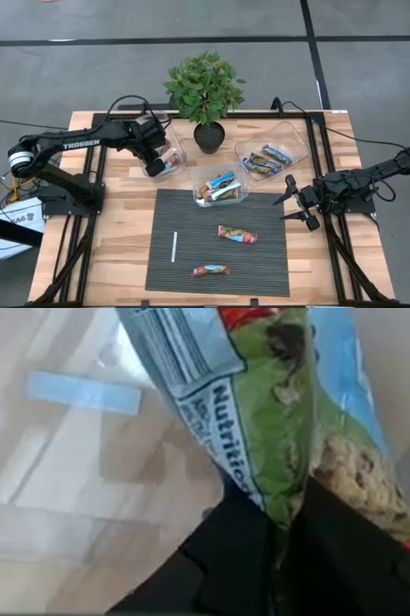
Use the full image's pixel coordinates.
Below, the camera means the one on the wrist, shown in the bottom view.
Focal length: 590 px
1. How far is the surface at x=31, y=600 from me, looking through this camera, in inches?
8.6 in.
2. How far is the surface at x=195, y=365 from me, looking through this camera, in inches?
3.4 in.
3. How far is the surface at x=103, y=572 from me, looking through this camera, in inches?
8.5 in.
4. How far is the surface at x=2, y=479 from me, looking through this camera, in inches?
8.4 in.
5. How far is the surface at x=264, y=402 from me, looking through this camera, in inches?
3.3 in.
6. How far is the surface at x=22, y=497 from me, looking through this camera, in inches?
8.4 in.
